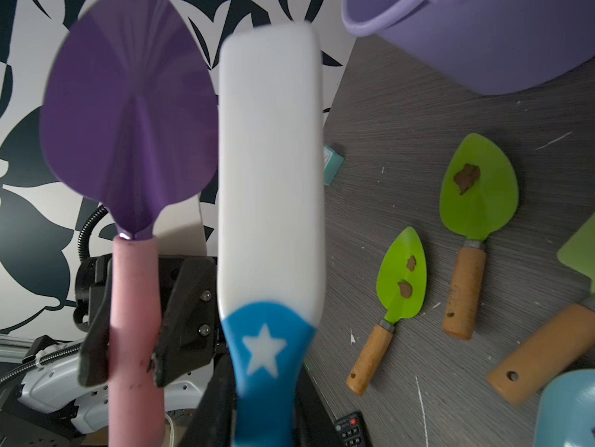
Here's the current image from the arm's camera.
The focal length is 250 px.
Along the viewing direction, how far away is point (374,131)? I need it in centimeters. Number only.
45.5
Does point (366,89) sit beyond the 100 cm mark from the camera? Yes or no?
No.
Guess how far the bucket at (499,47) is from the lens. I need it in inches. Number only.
9.1
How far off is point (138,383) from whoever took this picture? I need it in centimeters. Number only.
10.1
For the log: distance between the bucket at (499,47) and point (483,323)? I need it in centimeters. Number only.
22.2
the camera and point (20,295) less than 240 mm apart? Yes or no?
No.
